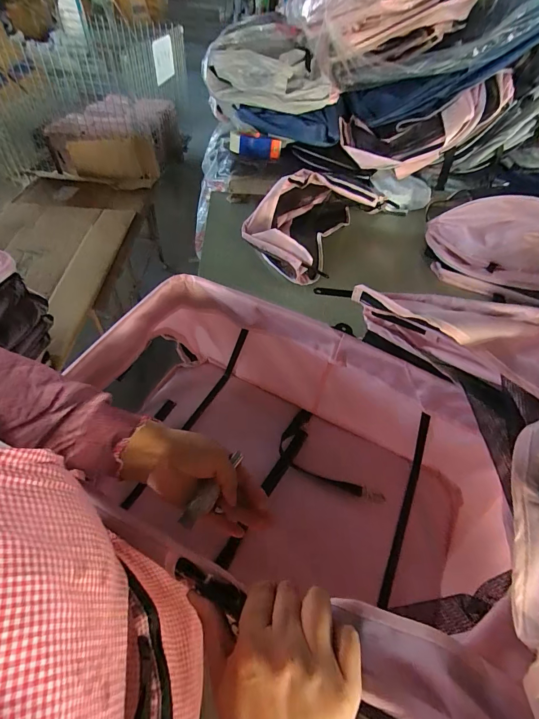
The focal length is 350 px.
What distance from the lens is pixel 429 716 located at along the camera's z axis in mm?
217

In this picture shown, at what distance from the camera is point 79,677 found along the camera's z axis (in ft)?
0.563

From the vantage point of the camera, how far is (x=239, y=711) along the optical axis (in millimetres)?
224

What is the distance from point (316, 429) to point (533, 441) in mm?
363

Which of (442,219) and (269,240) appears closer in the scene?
(269,240)

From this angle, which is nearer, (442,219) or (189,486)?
(189,486)

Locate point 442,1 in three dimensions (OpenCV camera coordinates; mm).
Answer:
(562, -1164, 1132)

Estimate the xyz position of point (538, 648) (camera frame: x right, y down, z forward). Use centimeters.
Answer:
(16.0, 17.2, 20.7)

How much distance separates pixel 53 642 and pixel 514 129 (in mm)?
1549

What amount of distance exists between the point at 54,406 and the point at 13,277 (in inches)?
18.44

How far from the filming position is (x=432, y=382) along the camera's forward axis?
44.4 centimetres

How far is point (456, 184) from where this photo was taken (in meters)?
1.253

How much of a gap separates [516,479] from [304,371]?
13.66 inches

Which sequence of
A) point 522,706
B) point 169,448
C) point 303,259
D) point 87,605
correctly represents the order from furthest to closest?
point 303,259 → point 169,448 → point 522,706 → point 87,605

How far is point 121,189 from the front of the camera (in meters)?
1.675

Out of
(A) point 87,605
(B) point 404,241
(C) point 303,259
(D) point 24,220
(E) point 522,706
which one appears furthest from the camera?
(D) point 24,220

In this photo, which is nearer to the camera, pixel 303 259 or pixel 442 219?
pixel 303 259

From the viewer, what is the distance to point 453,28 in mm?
1158

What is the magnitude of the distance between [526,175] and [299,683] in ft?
4.945

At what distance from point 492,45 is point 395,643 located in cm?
144.9

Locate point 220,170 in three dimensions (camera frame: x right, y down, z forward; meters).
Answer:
(-0.181, -0.701, 1.290)

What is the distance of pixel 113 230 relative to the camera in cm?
138.6

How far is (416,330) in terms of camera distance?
1.496 feet
